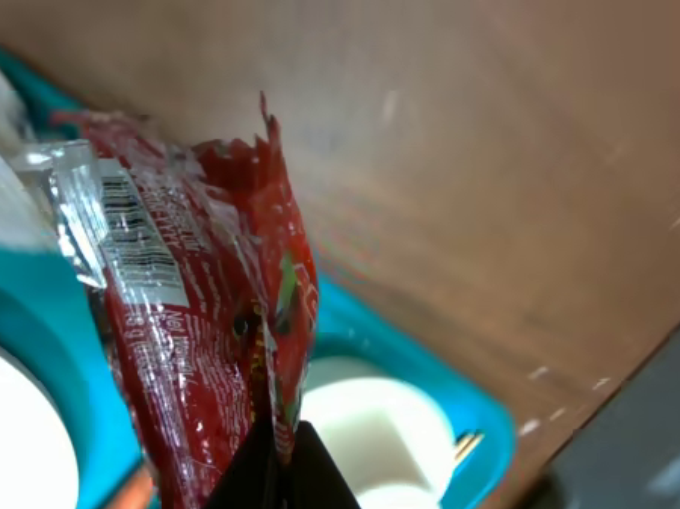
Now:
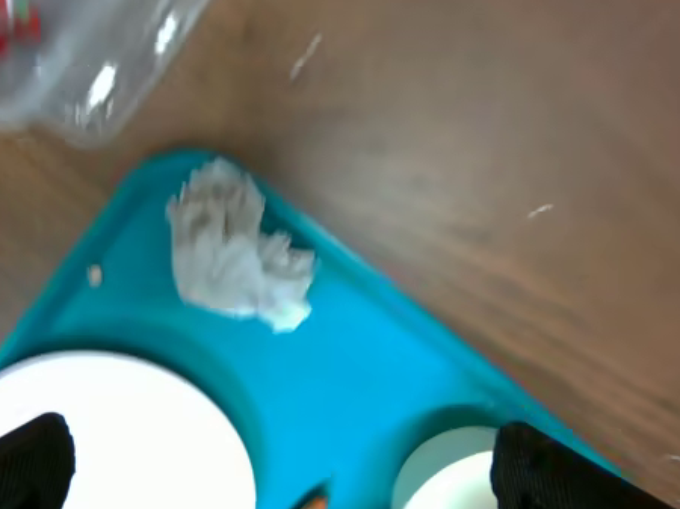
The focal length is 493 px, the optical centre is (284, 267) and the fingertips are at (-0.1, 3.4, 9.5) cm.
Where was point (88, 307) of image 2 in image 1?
out of view
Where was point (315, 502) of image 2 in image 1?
[133, 481]
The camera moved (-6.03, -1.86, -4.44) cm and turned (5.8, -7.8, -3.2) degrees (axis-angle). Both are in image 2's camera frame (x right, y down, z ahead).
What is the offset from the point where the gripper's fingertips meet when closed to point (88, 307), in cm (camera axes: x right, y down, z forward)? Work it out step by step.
Match in image 1: out of view, so can't triangulate
Depth by eye: about 28.3 cm
Right of the camera = (x - centre x) * depth / focal length = (88 - 284) * 28.3 / 493 = -11.3 cm
Down from the camera = (y - centre y) * depth / focal length = (307 - 267) * 28.3 / 493 = 2.3 cm
From the fingertips = (right, down, depth) - fingertips = (-11.3, 2.3, 28.3) - (-0.1, 3.4, 9.5) = (-11.2, -1.1, 18.8) cm
Between the fingers? no
